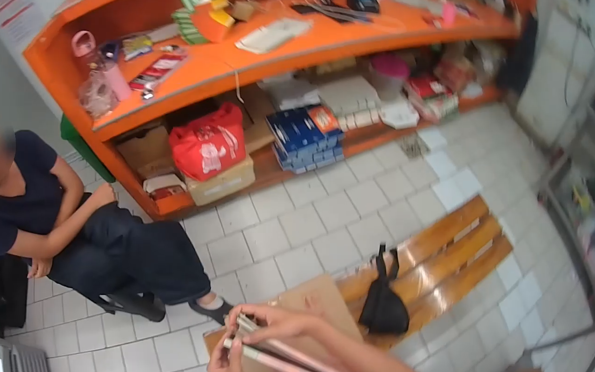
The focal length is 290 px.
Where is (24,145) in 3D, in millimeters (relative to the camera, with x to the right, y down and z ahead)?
(-739, -131, 516)

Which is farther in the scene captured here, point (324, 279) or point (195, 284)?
point (195, 284)

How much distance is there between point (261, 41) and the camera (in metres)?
0.987

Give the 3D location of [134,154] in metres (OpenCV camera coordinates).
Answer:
(-0.701, -0.146, 1.093)

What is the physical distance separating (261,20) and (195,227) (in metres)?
1.048

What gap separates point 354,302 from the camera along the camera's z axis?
78.2cm

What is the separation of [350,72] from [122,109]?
1227 millimetres

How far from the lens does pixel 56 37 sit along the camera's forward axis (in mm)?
637

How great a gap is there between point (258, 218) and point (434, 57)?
1440 millimetres

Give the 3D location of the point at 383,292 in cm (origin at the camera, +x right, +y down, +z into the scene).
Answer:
(25.2, 28.9, 74.3)

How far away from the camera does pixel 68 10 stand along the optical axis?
664 mm

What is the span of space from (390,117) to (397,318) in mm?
1157

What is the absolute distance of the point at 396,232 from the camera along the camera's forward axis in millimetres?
1336

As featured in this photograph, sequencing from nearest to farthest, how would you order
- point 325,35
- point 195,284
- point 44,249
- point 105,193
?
point 44,249 < point 105,193 < point 195,284 < point 325,35

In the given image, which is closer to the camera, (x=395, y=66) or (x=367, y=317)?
(x=367, y=317)

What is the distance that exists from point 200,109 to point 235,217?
0.558 metres

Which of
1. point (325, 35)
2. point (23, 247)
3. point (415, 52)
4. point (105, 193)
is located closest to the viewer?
point (23, 247)

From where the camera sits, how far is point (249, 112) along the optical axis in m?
1.426

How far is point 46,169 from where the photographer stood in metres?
0.596

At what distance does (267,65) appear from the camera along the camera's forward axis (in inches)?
36.51

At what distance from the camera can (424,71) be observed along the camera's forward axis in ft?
5.020

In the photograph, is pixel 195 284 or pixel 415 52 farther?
pixel 415 52

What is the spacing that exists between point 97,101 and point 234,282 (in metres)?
0.941
